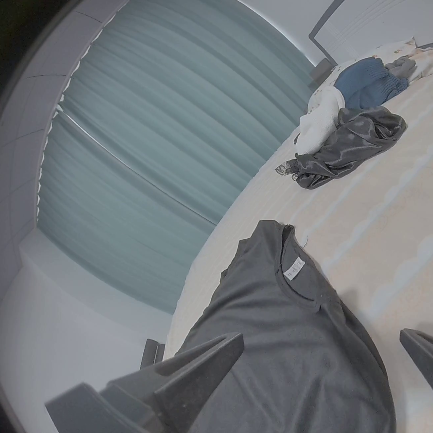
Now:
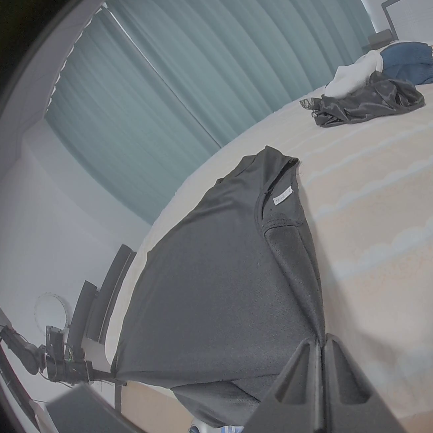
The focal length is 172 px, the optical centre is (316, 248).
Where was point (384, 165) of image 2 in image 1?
[407, 232]
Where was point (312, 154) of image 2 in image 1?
[313, 229]
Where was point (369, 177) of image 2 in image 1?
[397, 256]
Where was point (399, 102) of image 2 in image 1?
[381, 136]
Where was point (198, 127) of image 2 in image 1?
[187, 211]
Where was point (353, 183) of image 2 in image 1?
[381, 269]
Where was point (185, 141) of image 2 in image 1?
[180, 228]
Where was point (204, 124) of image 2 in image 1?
[192, 207]
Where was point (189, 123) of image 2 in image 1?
[178, 210]
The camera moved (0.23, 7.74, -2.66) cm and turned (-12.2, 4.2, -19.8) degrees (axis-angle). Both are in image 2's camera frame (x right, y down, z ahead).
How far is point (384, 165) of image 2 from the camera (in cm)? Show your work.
Same point in image 1: (407, 232)
Lens distortion: too large to triangulate
Estimated depth ≈ 18.1 cm
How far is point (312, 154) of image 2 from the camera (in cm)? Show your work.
Same point in image 1: (313, 229)
Lens distortion: too large to triangulate
Estimated depth ≈ 27.5 cm
